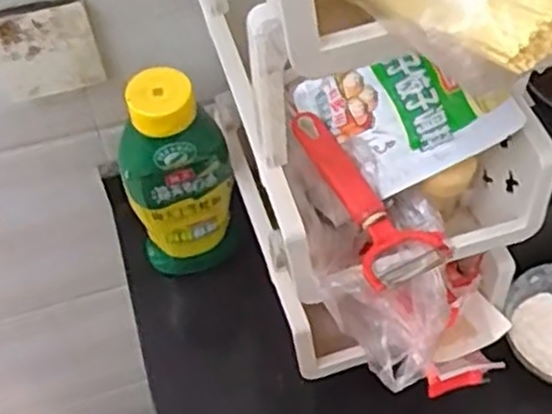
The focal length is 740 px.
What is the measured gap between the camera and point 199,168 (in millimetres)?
639

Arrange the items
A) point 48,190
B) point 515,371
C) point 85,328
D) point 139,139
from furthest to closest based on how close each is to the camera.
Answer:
point 85,328
point 48,190
point 515,371
point 139,139

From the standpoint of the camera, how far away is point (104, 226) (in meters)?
0.88

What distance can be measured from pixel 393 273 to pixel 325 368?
0.16 meters

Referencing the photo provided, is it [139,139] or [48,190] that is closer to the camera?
[139,139]

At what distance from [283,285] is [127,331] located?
513mm

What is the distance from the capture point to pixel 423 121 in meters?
0.55

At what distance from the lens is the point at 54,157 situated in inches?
29.66

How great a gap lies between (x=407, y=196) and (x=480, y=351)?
0.577 ft

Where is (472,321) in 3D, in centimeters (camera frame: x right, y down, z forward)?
(17.0, 9.8, 63.5)

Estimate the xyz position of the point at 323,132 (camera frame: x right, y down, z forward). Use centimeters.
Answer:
(3.8, -5.9, 58.9)

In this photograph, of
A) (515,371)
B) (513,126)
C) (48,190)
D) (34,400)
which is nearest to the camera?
(513,126)

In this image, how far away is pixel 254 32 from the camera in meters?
0.41

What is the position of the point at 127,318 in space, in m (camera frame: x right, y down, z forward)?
(-0.209, 0.156, 1.047)

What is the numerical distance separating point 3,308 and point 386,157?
0.59 meters

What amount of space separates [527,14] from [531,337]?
0.48m

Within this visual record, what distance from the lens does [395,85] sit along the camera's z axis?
0.57 meters

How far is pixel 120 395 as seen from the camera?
121.9 cm

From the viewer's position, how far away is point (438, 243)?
0.53m

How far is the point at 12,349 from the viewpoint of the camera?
3.343ft

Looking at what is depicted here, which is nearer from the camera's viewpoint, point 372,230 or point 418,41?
point 418,41

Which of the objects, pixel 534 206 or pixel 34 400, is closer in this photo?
pixel 534 206

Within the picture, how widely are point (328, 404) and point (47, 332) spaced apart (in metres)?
0.47
